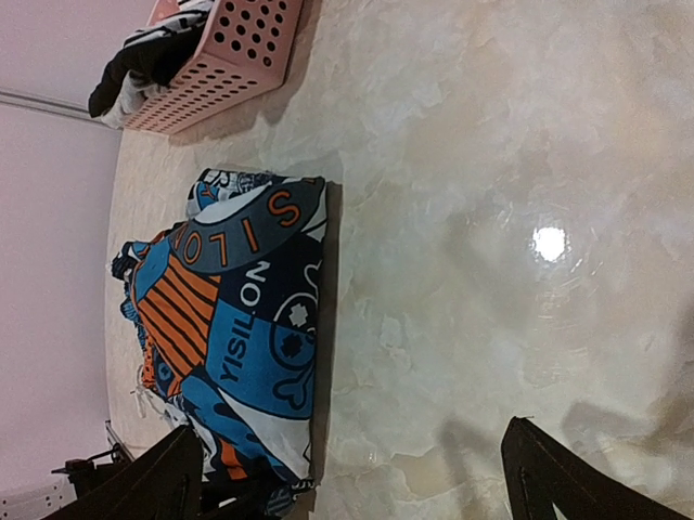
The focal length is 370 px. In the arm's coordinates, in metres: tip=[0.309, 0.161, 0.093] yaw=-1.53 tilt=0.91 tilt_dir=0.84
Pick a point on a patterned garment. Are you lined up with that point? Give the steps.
Patterned garment: pixel (220, 306)
Spot straight below the gripper: (478, 391)
Offset right in the image ~ -0.119 m
Offset up in the image ~ 0.044 m
Image right, in the arm's axes = (cos(yaw), sin(yaw)) = (cos(-1.53), sin(-1.53)) = (0.041, -0.999)
Image up, in the arm's axes = (-sin(yaw), cos(yaw)) = (0.999, 0.041)
Move = offset right * image right + offset up * image up = -0.119 * (0.041, -0.999) + 0.044 * (0.999, 0.041) = (0.039, 0.121) m
Goal = tip + move = (0.309, 0.161) + (0.039, 0.121) = (0.348, 0.282) m
Distance to move = sqrt(0.039**2 + 0.121**2) = 0.127 m
Lined up (within 0.02 m)? 0.127 >= 0.02, so no
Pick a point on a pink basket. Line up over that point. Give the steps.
Pink basket: pixel (240, 60)
Spot straight below the gripper: (478, 391)
Offset right in the image ~ -0.135 m
Offset up in the image ~ 0.224 m
Image right, in the arm's axes = (cos(yaw), sin(yaw)) = (cos(-1.53), sin(-1.53)) = (0.041, -0.999)
Image up, in the arm's axes = (-sin(yaw), cos(yaw)) = (0.999, 0.041)
Move = offset right * image right + offset up * image up = -0.135 * (0.041, -0.999) + 0.224 * (0.999, 0.041) = (0.218, 0.144) m
Goal = tip + move = (0.309, 0.161) + (0.218, 0.144) = (0.527, 0.305) m
Distance to move = sqrt(0.218**2 + 0.144**2) = 0.261 m
Lined up to begin with (within 0.02 m)? 0.261 >= 0.02, so no
